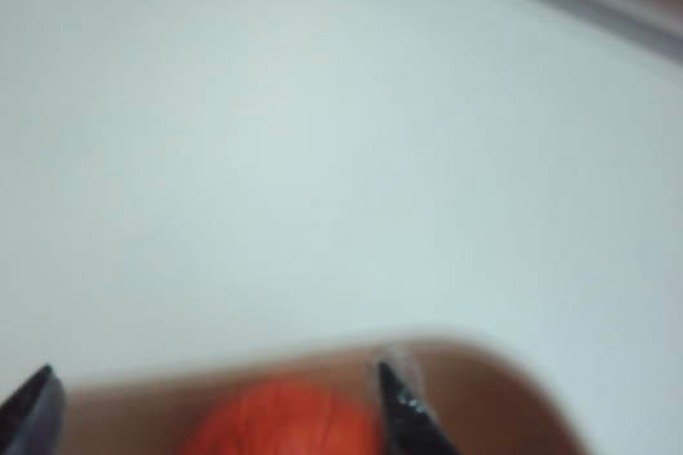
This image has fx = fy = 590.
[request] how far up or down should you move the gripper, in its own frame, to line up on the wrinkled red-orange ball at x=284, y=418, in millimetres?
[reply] The up/down offset of the wrinkled red-orange ball at x=284, y=418 from the tool axis, in the gripper's frame, is 54 mm down.
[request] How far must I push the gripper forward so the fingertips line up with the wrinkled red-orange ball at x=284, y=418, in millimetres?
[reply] The axial distance from the jaws to the wrinkled red-orange ball at x=284, y=418 is 29 mm.
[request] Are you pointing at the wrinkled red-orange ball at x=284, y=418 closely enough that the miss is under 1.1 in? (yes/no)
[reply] no
